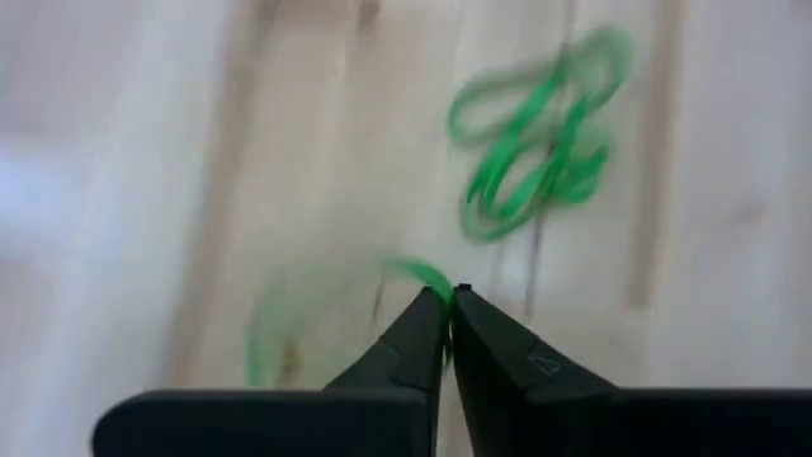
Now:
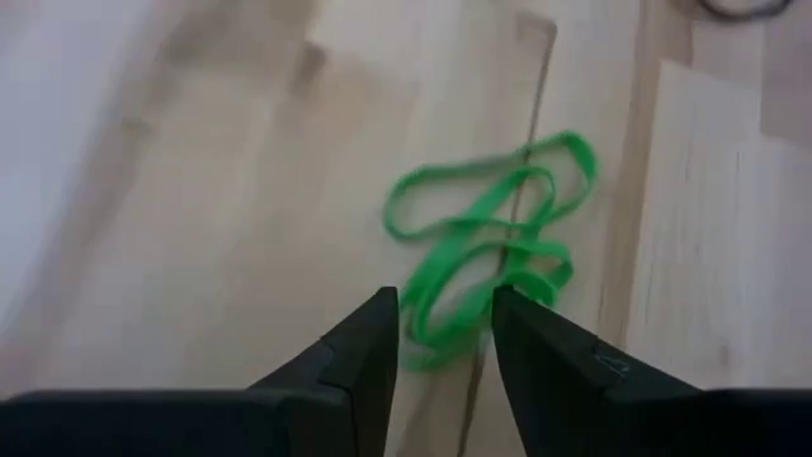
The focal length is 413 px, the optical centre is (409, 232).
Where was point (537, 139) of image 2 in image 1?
[573, 40]
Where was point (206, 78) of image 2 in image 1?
[291, 33]
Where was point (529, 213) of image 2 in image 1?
[570, 107]
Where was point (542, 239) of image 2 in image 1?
[583, 126]
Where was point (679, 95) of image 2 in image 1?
out of view
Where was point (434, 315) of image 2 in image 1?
[499, 195]
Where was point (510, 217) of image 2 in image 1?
[555, 112]
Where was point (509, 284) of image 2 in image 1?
[558, 167]
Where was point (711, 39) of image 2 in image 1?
out of view
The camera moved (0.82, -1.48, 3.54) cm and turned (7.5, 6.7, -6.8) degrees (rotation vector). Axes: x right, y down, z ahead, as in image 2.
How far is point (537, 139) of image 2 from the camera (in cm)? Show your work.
In image 1: (573, 40)
Lens distortion: small
Without the rotation = (573, 40) rotated by (-7.5, -6.7, 6.8) degrees = (530, 124)
Shift in y = 124 - 139 = -15 px
Pixels from centre = 124 - 232 = -108 px
Depth = (focal length * move down - pixels from centre * move ahead) / shift = (413 * (-1.48) - (-108) * 3.54) / (-15) = (-611.24 - (-382.32)) / (-15) = -228.92 / (-15) = 15.3 cm
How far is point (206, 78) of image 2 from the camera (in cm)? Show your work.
In image 1: (291, 33)
Lens distortion: small
Without the rotation = (291, 33) rotated by (-7.5, -6.7, 6.8) degrees = (266, 75)
Shift in x = 266 - 206 = 60 px
Pixels from centre = 266 - 409 = -143 px
Depth = (focal length * move right - pixels from centre * move ahead) / shift = (413 * 0.82 - (-143) * 3.54) / 60 = (338.66 - (-506.22)) / 60 = 844.88 / 60 = 14.1 cm
